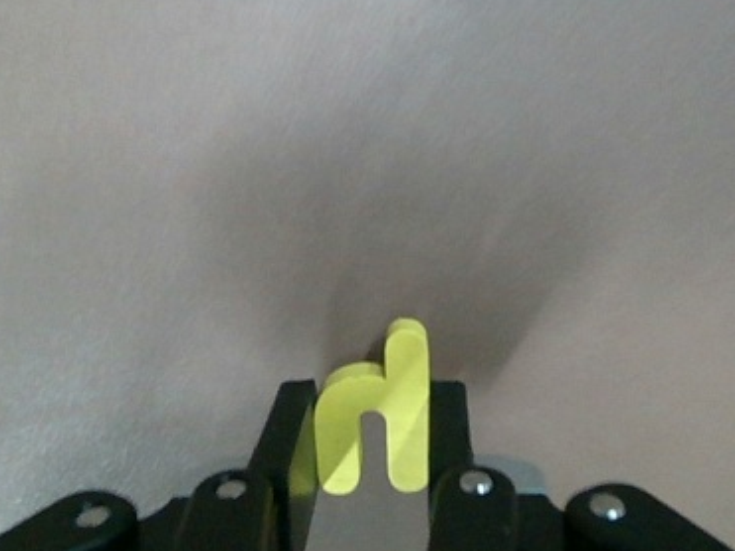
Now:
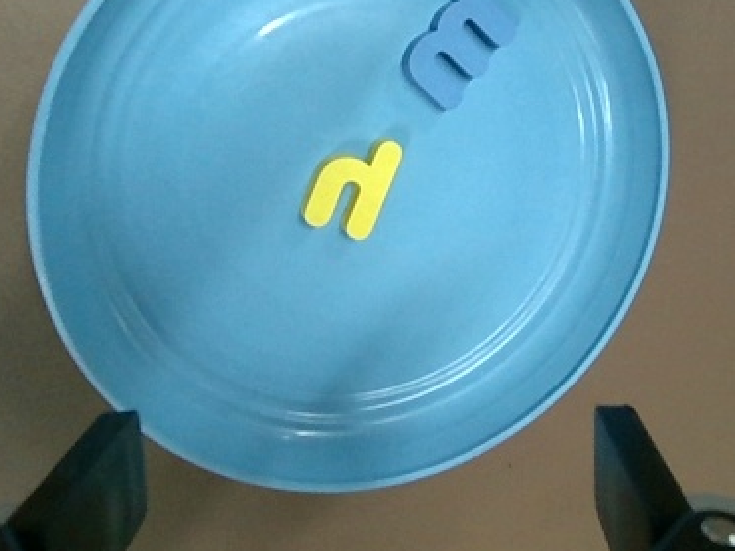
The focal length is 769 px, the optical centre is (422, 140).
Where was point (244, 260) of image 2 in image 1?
out of view
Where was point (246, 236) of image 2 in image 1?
out of view
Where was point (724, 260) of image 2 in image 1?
out of view
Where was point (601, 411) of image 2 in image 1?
on the gripper
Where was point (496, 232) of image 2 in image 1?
out of view
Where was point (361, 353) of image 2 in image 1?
out of view
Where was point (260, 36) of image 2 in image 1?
out of view
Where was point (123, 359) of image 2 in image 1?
out of view
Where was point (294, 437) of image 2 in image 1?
out of view
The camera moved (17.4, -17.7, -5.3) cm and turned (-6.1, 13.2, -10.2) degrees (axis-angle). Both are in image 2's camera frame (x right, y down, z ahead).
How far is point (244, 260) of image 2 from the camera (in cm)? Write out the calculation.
Match in image 1: out of view, so can't triangulate
Depth by eye ≈ 24.2 cm
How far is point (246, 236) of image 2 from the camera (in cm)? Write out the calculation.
Match in image 1: out of view, so can't triangulate
Depth by eye ≈ 24.1 cm
